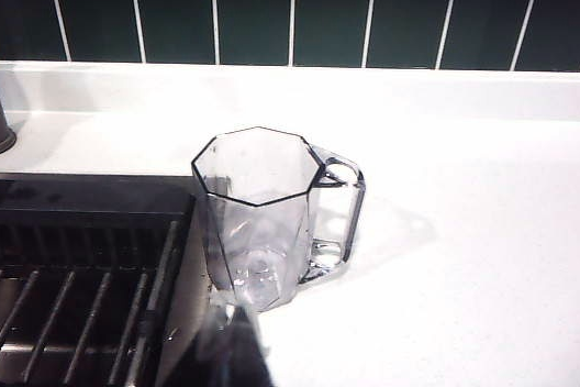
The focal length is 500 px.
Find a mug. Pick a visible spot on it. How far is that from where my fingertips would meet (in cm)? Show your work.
Where the fingertips would meet: pixel (228, 316), depth ≈ 9.6 cm
Mug: pixel (280, 213), depth ≈ 28.3 cm
Forward = object depth - fingertip depth = 28.3 - 9.6 = 18.7 cm
Right of the fingertips ≈ 1.2 cm
Down from the fingertips ≈ 1.5 cm
Straight-line distance = √(forward² + right² + down²) = √(18.7² + 1.2² + 1.5²) = 18.8 cm
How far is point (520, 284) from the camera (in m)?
0.358
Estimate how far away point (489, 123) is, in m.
0.545
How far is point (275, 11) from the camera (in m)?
0.498
